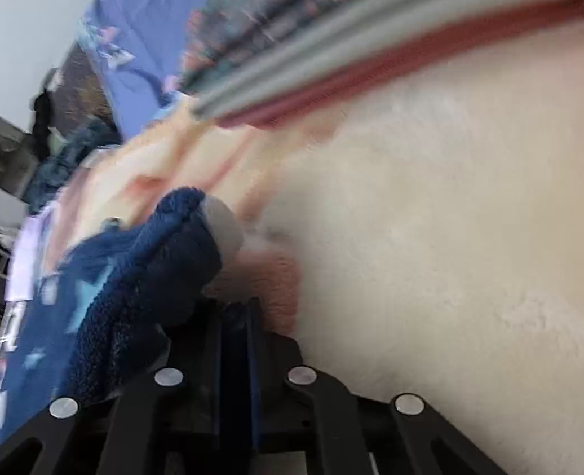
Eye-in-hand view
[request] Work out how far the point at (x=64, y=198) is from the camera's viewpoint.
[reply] Around 76.8 centimeters.
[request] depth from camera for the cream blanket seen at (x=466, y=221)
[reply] The depth is 9.2 centimeters.
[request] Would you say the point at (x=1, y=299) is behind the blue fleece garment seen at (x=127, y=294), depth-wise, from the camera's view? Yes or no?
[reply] yes
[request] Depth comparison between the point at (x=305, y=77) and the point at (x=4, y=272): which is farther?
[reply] the point at (x=4, y=272)
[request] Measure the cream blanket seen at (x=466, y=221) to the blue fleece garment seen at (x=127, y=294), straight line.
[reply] Close to 9.7 centimeters.
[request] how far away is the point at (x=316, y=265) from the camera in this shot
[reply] The point at (x=316, y=265) sits about 12.9 centimeters away.
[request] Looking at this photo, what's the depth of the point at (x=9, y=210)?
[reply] 252.0 centimeters.
